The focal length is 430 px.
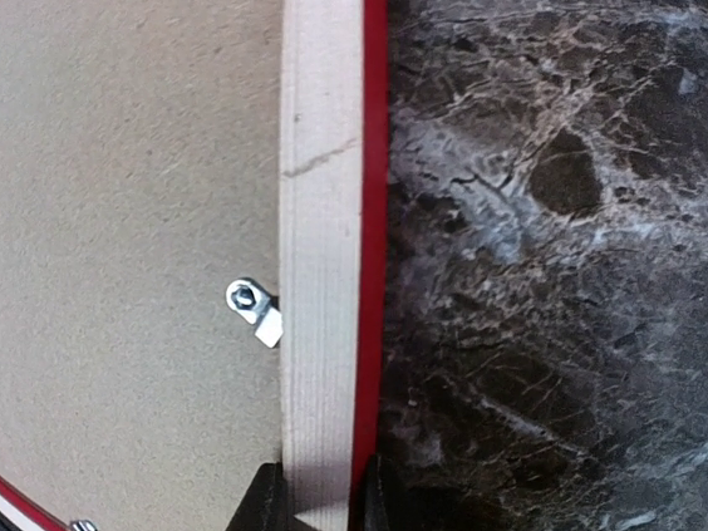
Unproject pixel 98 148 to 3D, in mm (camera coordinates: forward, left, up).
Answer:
(105, 73, 34)

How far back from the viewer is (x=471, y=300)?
88 mm

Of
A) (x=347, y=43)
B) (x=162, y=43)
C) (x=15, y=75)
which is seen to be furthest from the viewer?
(x=15, y=75)

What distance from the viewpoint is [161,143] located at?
9.8cm

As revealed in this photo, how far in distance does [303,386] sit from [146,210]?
0.206 feet

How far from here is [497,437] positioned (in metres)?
0.09

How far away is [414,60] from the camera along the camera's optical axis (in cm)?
8.4

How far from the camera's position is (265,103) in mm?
90

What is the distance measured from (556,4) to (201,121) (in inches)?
3.38

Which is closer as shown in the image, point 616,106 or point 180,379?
point 616,106

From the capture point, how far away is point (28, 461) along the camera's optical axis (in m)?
0.14

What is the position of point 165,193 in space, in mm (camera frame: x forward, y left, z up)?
(100, 47, 18)

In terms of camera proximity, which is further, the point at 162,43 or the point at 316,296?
the point at 162,43

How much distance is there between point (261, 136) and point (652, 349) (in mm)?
99

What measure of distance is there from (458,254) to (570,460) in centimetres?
5.6

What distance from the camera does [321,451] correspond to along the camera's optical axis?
0.08 m

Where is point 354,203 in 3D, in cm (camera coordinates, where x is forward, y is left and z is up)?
(7.2, 0.0, 1.0)

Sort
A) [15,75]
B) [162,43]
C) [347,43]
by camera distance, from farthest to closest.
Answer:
[15,75] > [162,43] > [347,43]

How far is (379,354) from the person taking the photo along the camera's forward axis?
0.303 feet

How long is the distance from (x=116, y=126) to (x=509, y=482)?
13.7cm

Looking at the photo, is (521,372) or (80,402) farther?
(80,402)

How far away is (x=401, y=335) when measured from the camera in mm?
93

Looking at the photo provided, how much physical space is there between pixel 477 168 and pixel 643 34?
5.0cm
